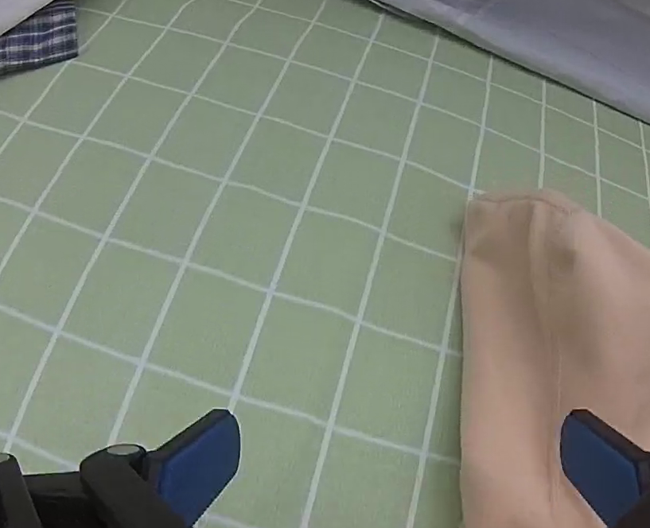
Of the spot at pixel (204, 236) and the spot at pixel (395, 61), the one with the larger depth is the spot at pixel (395, 61).
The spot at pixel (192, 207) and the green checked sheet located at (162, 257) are three centimetres apart.
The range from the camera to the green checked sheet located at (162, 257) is twenty-four centimetres.
